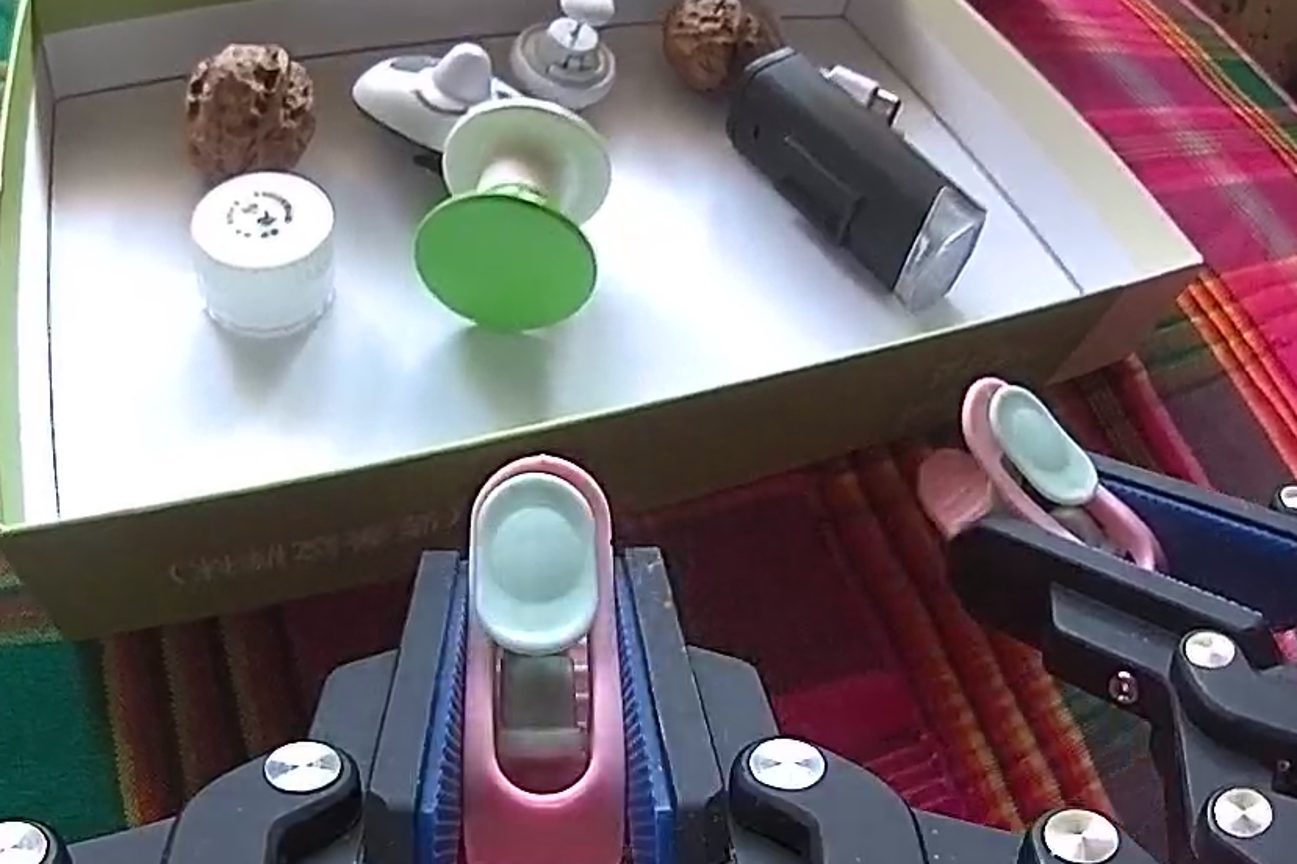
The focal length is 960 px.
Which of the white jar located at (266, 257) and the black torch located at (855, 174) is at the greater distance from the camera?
The black torch
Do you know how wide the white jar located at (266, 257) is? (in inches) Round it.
1 inch
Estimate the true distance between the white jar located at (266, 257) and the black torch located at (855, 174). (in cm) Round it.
12 centimeters
